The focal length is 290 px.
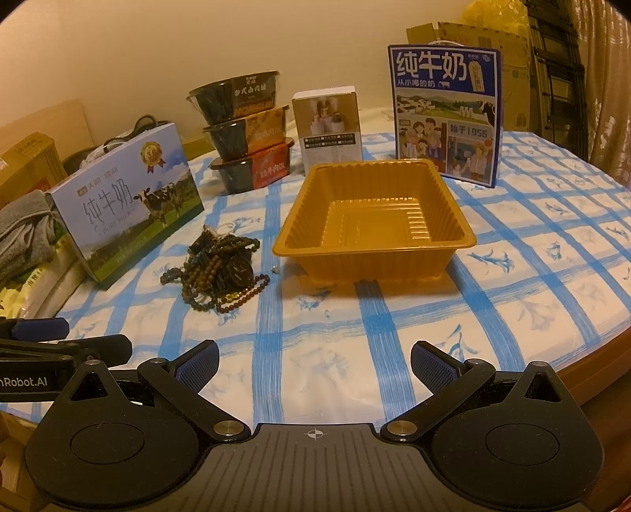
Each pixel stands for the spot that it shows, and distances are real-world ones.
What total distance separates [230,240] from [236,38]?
45.62 inches

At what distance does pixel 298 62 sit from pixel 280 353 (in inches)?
51.33

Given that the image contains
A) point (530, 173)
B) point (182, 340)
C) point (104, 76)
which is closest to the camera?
point (182, 340)

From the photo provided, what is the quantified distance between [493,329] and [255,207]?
17.76 inches

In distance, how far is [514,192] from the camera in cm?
46.6

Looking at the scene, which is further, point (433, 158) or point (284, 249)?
point (433, 158)

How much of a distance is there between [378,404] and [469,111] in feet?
1.688

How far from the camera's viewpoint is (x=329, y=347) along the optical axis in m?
0.273

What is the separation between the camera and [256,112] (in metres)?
0.540

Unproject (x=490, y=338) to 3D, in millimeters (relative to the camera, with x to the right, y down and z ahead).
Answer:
(169, 64, 244)

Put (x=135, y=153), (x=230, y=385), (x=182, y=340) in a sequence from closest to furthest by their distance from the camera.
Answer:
1. (x=230, y=385)
2. (x=182, y=340)
3. (x=135, y=153)

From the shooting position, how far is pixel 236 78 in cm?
46.3

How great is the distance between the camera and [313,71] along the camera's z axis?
1.115 meters

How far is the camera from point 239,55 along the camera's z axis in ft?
3.374

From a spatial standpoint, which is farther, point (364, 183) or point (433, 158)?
point (433, 158)

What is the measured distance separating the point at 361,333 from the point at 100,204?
1.462 ft

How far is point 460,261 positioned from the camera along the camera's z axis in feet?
1.111

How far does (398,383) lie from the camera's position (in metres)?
0.234

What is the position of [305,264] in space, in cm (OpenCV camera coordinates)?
(-1.1, -0.9, 32.7)

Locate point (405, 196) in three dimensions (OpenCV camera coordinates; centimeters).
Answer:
(15.5, -13.0, 47.7)

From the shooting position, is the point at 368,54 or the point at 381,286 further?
the point at 368,54

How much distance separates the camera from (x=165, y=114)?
1.143 meters

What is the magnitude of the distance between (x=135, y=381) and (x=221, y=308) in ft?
0.865
